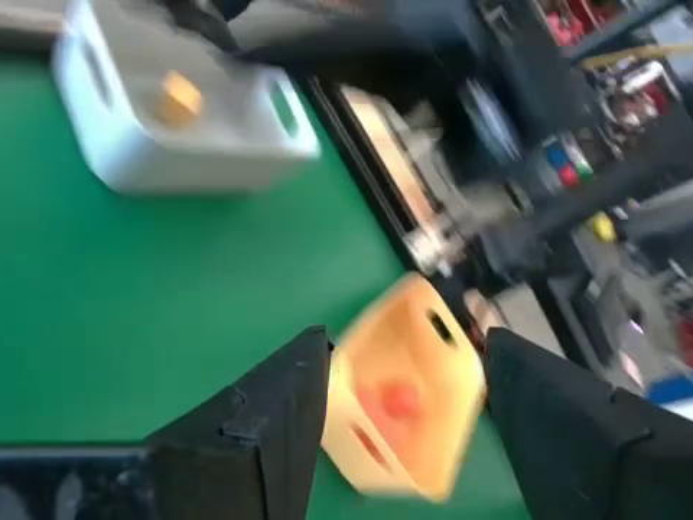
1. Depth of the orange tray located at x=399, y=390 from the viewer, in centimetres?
about 48 centimetres
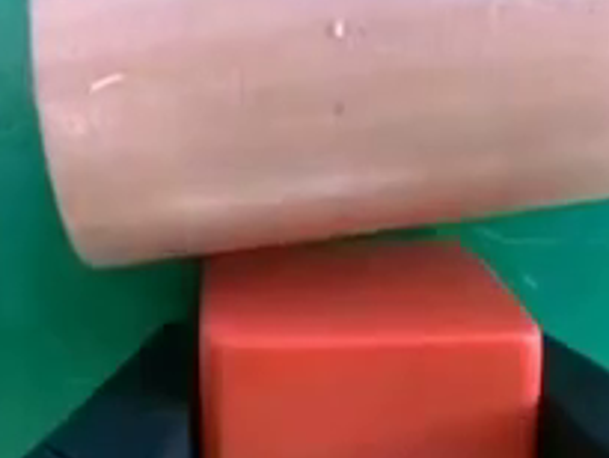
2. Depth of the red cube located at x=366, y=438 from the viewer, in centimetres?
about 8 centimetres
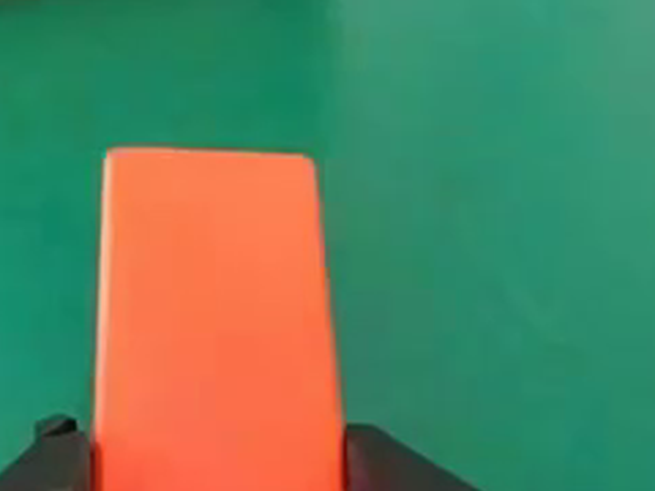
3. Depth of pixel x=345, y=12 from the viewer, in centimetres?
about 18 centimetres
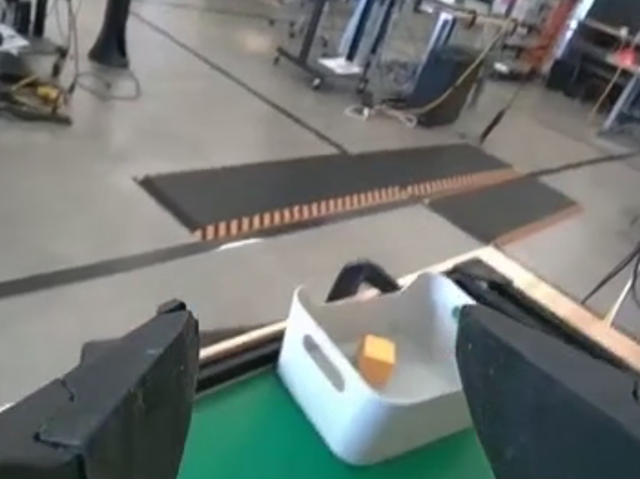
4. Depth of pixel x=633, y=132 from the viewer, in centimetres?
about 537 centimetres
